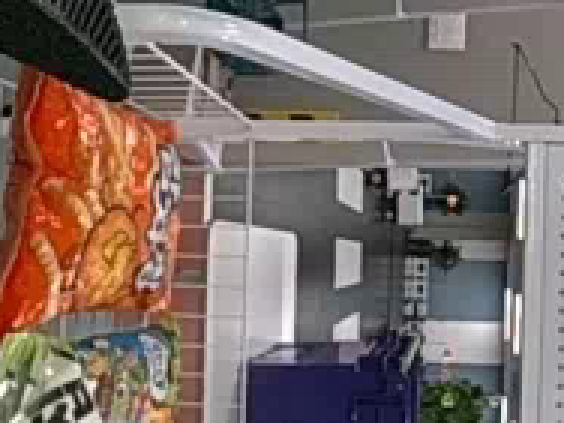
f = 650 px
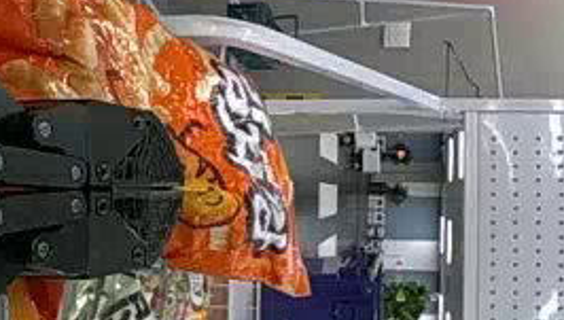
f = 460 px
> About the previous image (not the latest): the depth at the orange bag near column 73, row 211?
That's 0.410 metres.
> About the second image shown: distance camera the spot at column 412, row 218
Around 9.457 metres.
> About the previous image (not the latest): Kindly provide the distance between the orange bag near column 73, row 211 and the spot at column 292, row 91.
Just about 2.005 metres.
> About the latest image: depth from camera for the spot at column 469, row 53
2.059 metres, roughly.
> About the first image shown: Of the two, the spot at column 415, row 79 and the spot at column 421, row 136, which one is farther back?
The spot at column 415, row 79 is further.
